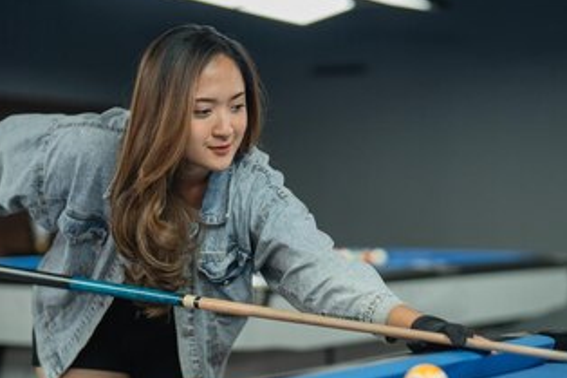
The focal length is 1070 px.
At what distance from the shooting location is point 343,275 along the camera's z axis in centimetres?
198

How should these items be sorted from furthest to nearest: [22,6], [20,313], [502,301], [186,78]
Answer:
1. [22,6]
2. [502,301]
3. [20,313]
4. [186,78]

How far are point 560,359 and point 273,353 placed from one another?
2769mm

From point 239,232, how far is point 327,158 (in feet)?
20.3

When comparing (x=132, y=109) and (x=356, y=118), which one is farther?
(x=356, y=118)

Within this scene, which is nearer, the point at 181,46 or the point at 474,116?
the point at 181,46

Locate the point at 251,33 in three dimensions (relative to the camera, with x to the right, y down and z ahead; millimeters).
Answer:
(-246, -1219, 8441)

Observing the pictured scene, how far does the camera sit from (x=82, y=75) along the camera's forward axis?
7611mm

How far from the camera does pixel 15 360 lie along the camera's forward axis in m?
4.15

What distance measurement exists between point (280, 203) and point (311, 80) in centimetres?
627

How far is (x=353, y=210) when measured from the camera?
8163 mm

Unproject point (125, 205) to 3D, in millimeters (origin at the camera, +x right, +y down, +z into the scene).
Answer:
(-295, 30, 2022)

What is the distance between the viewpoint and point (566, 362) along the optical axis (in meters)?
1.96

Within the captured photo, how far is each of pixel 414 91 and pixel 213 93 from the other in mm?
5985

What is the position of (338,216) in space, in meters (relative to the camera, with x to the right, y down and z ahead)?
(0.42, 0.21, 8.23)

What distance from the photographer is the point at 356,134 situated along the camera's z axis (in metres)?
8.13

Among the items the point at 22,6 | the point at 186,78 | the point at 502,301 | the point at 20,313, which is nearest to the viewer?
the point at 186,78

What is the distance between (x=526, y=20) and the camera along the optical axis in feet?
24.4

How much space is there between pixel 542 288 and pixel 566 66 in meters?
2.44

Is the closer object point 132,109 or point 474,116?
point 132,109

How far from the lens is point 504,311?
4.97 meters

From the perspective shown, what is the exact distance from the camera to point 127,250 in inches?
81.1

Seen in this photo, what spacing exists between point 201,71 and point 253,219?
1.00 ft
